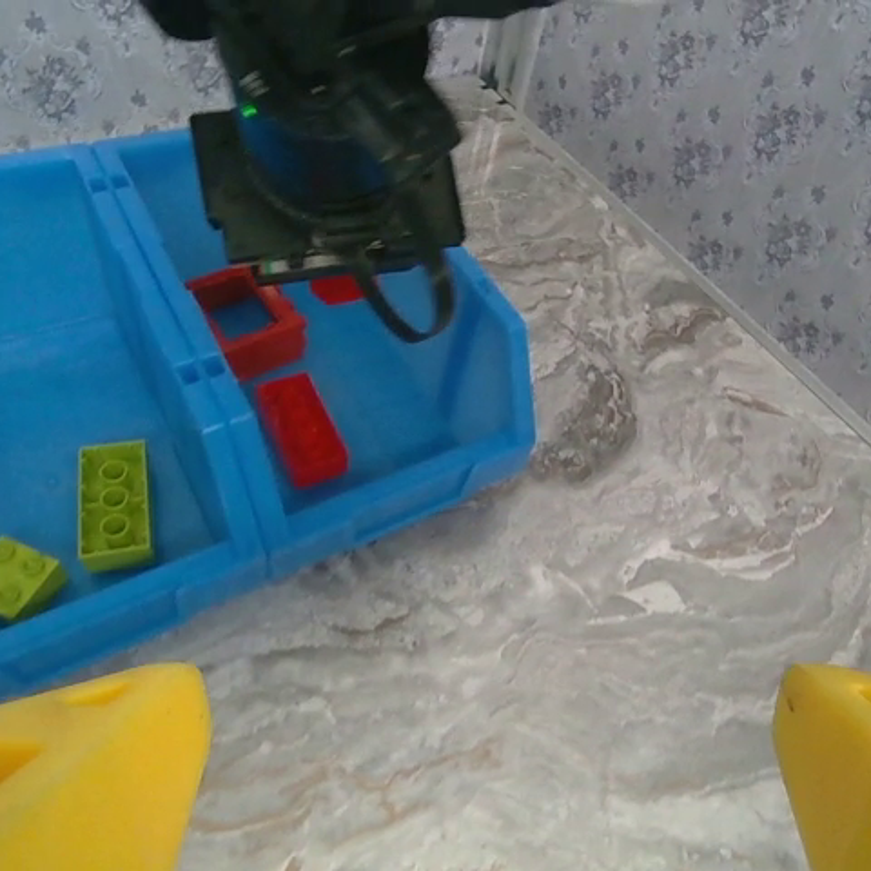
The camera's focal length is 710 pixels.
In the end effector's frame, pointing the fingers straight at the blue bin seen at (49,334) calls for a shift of 265 millimetres left and 56 millimetres down.
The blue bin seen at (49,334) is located 434 millimetres from the end effector's fingertips.
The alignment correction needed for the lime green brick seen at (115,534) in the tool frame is 186 millimetres left and 125 millimetres down.
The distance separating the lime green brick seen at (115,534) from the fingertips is 319 millimetres.
